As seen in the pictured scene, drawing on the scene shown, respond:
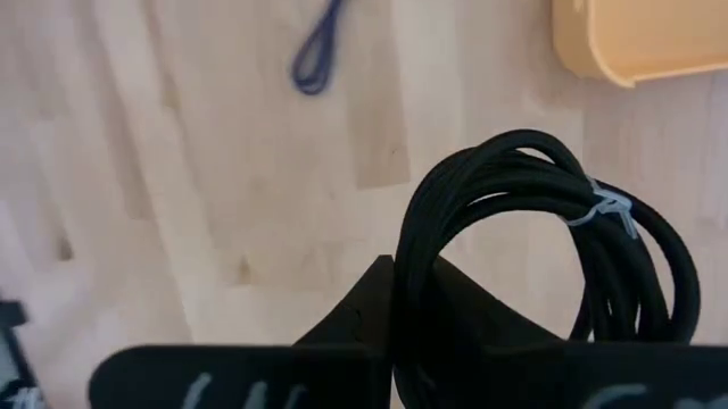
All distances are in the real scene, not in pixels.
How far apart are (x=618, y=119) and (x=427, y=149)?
153mm

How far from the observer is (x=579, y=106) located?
0.953ft

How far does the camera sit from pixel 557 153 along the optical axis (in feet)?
0.322

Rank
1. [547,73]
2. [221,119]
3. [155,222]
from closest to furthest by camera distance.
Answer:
[547,73], [221,119], [155,222]

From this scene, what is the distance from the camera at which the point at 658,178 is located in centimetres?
30.1

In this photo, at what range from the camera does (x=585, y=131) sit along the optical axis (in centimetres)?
29.5

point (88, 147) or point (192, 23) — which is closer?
point (192, 23)

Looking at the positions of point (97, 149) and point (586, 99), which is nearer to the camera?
point (586, 99)

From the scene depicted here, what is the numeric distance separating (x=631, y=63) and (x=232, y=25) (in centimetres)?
30.8

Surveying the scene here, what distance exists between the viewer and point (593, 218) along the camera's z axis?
9.3 centimetres

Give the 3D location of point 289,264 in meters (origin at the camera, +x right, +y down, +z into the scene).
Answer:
(-0.070, 0.052, 0.338)

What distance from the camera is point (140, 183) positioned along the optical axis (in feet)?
1.069

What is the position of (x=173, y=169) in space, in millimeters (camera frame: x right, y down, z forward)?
(-168, -33, 321)

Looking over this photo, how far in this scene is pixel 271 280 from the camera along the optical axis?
0.342 m

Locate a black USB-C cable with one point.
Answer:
(547, 244)

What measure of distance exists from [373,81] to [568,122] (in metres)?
0.159

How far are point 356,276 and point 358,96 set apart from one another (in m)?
0.158

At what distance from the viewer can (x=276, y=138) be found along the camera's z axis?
309 mm
